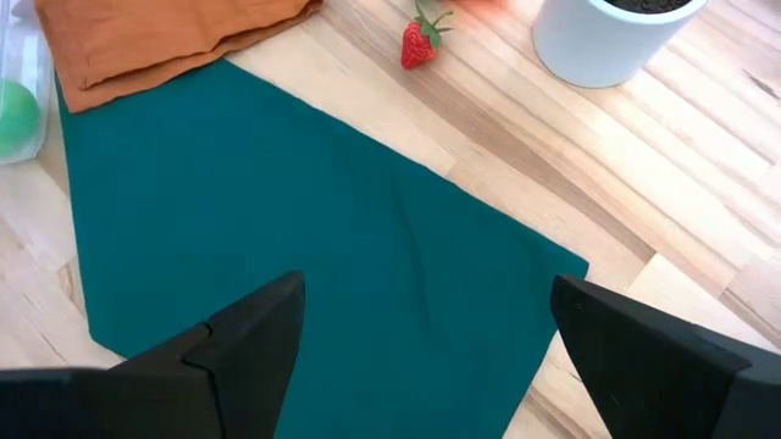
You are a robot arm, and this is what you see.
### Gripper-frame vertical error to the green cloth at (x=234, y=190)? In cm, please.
It's 2.8 centimeters down in the gripper's frame.

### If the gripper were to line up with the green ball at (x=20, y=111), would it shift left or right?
I'm going with left.

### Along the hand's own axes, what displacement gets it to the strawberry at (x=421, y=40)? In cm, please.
Move 1.5 centimeters right, 8.0 centimeters up and 23.7 centimeters forward.

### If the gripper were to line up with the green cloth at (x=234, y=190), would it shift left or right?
I'm going with left.

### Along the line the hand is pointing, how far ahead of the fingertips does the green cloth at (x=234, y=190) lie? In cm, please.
Close to 19.8 centimeters.

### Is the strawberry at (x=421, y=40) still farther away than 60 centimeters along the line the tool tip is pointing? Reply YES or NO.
NO

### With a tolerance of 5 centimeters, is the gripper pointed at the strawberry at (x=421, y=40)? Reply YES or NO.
NO

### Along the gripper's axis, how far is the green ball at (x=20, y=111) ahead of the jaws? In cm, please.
Estimated 21.1 centimeters.

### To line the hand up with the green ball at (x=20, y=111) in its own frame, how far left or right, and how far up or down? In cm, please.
Go 28.8 centimeters left and 3.0 centimeters up.

